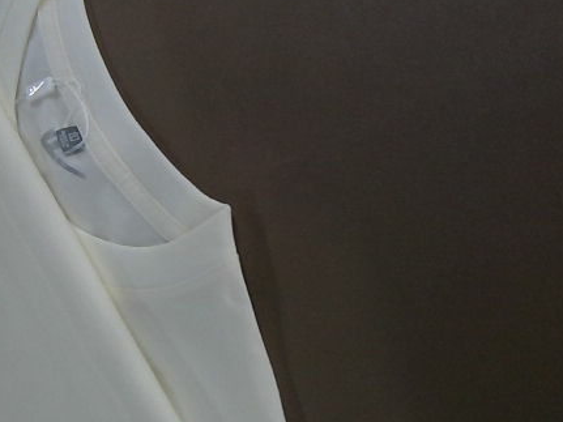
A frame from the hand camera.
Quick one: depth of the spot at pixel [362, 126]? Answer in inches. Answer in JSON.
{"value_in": 10.3}

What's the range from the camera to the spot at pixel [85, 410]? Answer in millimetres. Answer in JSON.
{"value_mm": 293}

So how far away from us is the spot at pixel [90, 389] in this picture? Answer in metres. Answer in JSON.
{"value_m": 0.293}

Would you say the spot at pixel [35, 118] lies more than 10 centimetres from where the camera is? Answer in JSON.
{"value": true}

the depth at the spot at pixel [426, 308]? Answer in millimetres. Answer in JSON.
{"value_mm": 249}

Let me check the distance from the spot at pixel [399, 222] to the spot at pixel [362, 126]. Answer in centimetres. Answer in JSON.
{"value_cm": 4.5}

